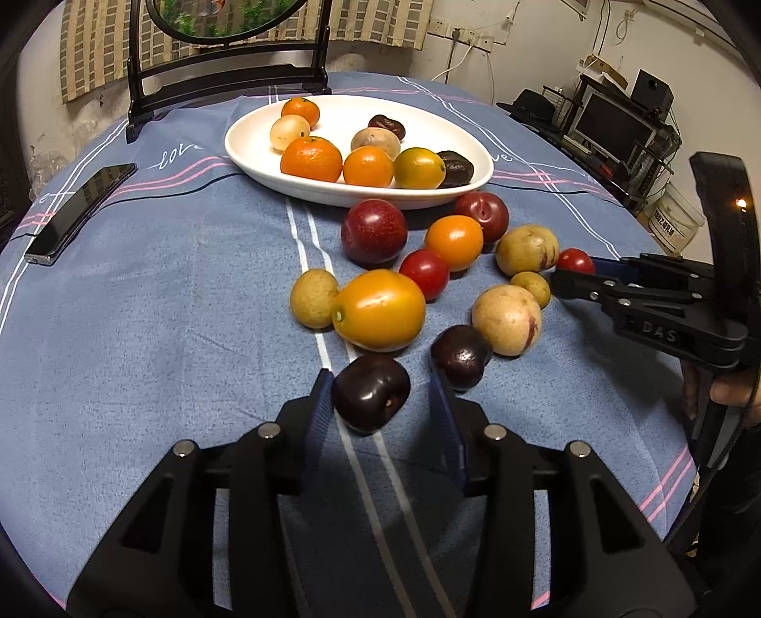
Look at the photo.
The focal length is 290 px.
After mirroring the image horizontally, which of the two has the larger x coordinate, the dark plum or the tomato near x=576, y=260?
The dark plum.
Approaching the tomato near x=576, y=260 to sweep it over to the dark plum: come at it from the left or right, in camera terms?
Right.
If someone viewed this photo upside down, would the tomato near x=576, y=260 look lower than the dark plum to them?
Yes.
